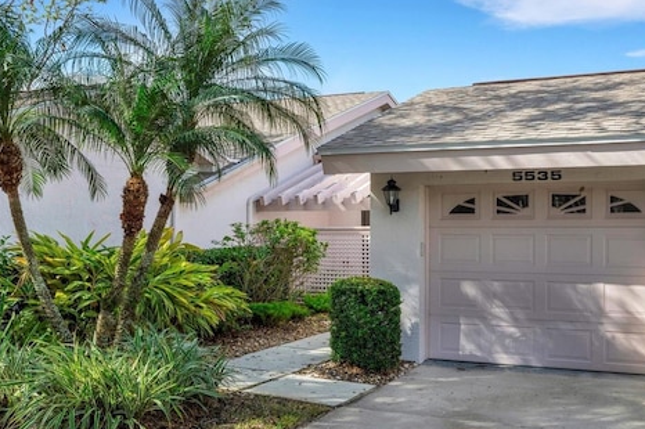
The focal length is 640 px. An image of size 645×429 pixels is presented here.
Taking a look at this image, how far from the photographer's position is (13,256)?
27.9ft

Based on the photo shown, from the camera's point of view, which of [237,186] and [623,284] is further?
[237,186]

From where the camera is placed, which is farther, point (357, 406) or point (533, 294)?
point (533, 294)

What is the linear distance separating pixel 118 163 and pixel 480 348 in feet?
27.8

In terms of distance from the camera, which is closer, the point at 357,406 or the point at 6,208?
the point at 357,406

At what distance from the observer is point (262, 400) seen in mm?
6603

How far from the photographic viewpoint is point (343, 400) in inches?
263

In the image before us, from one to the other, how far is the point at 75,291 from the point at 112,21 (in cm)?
363

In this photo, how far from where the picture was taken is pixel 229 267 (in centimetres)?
1190

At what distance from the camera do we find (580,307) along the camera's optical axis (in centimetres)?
791

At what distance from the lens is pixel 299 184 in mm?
15948

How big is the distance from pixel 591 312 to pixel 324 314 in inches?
236

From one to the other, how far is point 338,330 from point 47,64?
4.45m

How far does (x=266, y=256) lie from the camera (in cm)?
1243

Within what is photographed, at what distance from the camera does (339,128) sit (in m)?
17.9

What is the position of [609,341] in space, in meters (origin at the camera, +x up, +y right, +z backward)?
(-1.56, 3.53, -7.79)

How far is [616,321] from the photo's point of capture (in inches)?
305

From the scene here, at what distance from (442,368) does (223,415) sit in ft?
10.7

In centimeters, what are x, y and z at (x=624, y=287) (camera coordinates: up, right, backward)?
(-88, 367, -769)

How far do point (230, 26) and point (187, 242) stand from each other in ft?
22.5

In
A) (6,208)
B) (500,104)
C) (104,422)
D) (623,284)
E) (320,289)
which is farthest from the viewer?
(320,289)

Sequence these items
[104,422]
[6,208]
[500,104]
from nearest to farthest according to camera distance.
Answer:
[104,422], [500,104], [6,208]

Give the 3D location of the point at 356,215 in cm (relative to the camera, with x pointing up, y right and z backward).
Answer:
(-2, 91, -1704)
